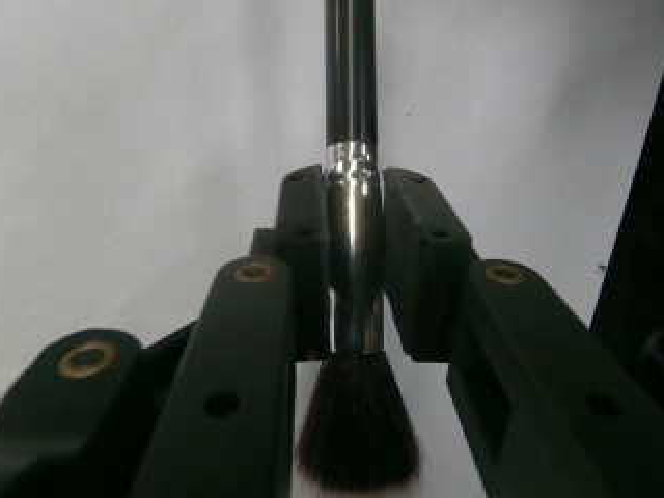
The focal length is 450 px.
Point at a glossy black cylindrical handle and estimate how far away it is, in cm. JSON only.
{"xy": [351, 61], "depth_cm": 9.4}
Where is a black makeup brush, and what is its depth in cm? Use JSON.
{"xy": [355, 453], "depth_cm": 8.4}
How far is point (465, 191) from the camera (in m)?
0.159
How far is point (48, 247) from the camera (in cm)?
14.0
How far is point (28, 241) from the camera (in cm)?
14.0
